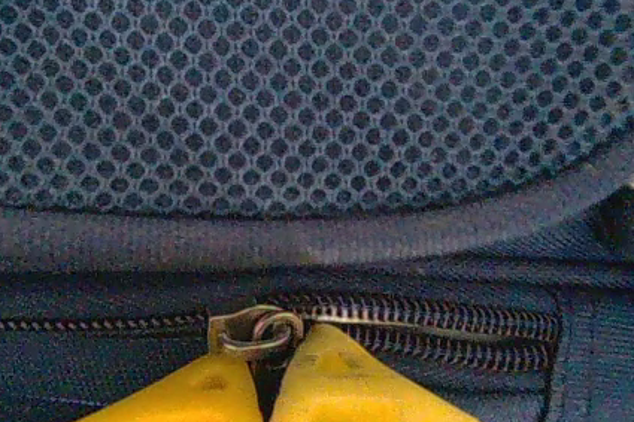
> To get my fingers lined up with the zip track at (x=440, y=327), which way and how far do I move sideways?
2.7 centimetres to the right
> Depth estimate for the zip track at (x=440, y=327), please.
9.5 centimetres
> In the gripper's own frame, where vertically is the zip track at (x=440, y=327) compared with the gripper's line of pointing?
0.6 centimetres up
